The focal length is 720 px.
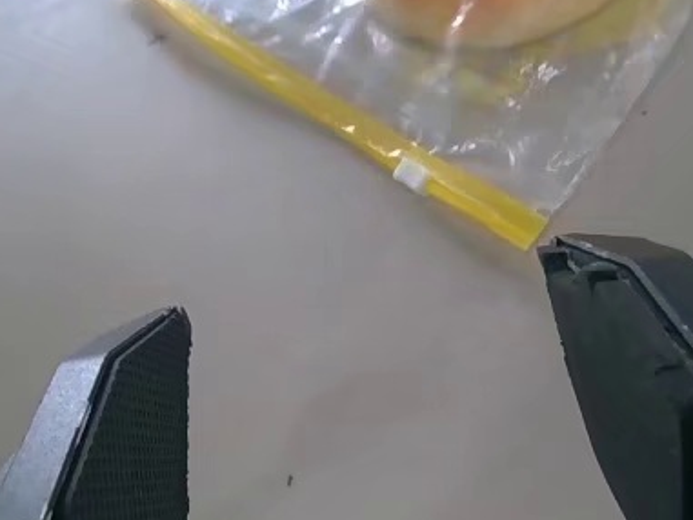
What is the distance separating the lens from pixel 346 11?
0.249m

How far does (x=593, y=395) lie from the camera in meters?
0.088

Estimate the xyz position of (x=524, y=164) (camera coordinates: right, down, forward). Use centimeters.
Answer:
(4.9, -2.6, 19.9)

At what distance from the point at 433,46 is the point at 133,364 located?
0.583 feet

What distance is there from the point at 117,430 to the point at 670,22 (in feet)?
0.657

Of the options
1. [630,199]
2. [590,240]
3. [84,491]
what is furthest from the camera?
[630,199]

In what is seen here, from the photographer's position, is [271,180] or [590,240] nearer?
[590,240]

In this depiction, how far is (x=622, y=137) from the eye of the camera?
19.6 centimetres

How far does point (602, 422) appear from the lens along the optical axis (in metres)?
0.085

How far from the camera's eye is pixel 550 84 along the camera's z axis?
0.211 m

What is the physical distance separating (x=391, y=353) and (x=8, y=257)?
13.2cm

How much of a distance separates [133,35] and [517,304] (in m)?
0.183

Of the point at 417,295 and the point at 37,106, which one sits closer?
the point at 417,295

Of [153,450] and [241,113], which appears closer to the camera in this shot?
[153,450]

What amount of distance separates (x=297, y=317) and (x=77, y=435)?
12.4 cm

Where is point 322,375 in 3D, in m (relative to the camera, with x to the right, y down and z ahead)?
(-0.006, 0.029, 0.180)

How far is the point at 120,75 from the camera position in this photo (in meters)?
0.260

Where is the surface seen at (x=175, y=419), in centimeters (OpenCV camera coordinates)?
(-2.2, 2.1, 9.3)

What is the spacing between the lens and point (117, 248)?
217mm

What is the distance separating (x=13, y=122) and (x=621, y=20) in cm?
21.2

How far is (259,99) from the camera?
0.238m

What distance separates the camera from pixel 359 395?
175 millimetres

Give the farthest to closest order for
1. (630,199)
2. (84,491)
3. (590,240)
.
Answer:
(630,199)
(590,240)
(84,491)
